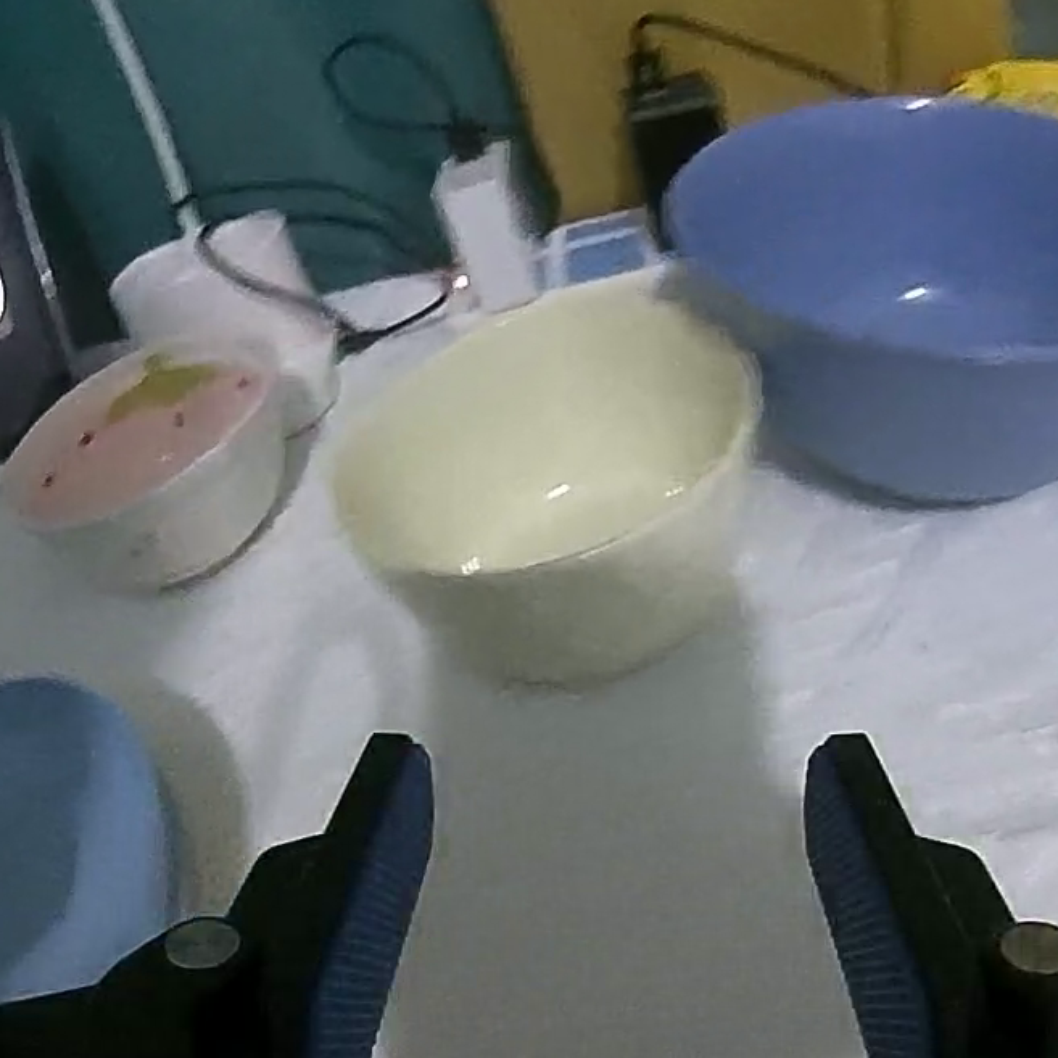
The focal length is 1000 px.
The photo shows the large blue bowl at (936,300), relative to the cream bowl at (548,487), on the right.
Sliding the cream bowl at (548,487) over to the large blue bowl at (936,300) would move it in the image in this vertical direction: up.
